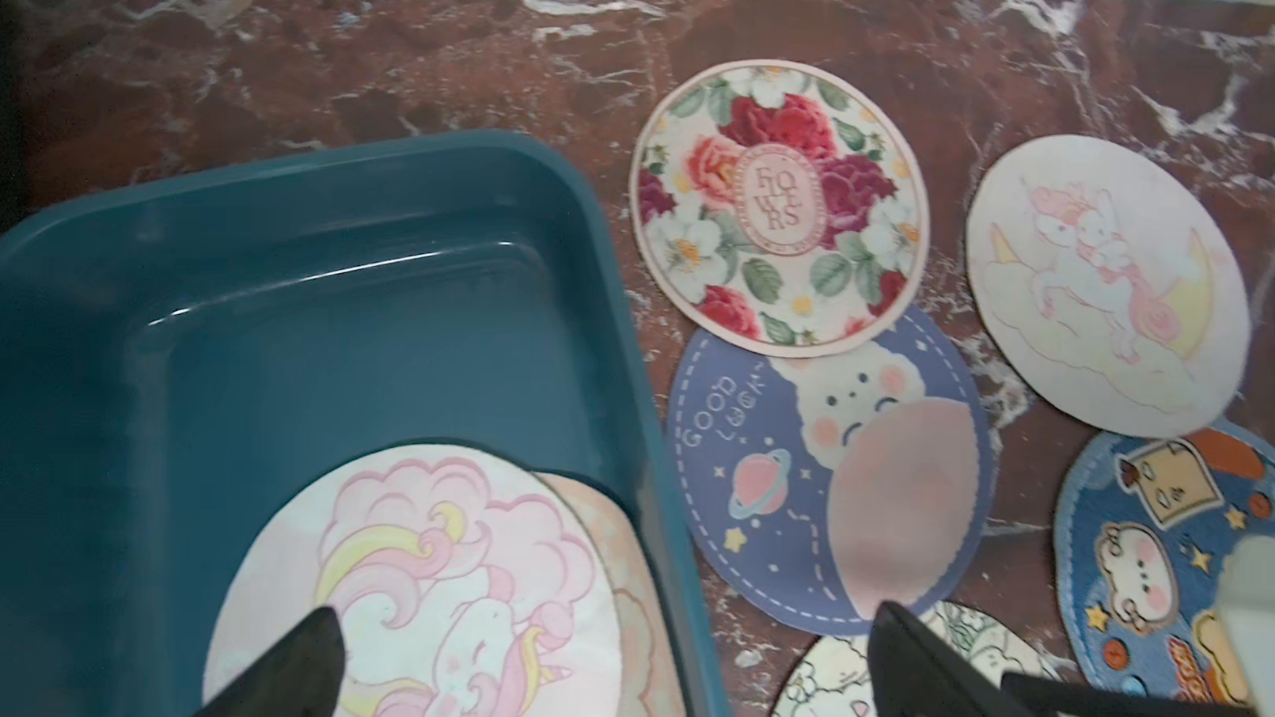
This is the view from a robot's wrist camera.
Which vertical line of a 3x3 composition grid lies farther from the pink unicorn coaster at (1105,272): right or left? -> Left.
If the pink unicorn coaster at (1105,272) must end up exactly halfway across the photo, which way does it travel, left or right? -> Left.
